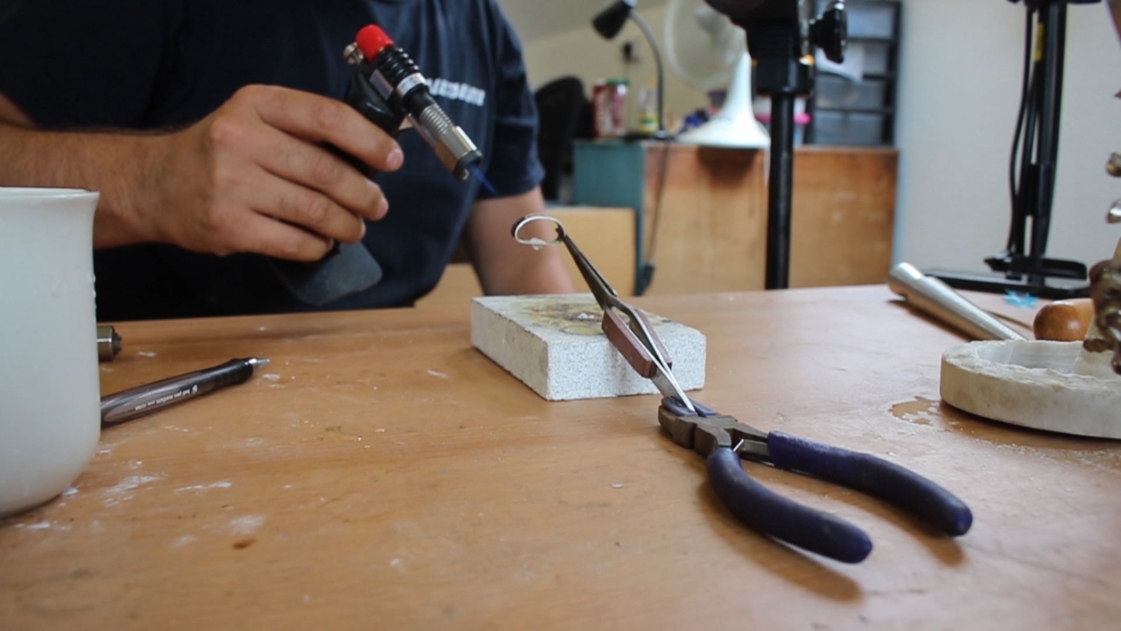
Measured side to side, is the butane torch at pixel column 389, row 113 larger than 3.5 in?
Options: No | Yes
No
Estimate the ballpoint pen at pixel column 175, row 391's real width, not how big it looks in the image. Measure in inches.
0.5 in.
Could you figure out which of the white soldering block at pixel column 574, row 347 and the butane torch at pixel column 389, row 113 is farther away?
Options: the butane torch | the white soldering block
the butane torch
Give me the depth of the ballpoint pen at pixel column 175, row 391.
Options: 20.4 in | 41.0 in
20.4 in
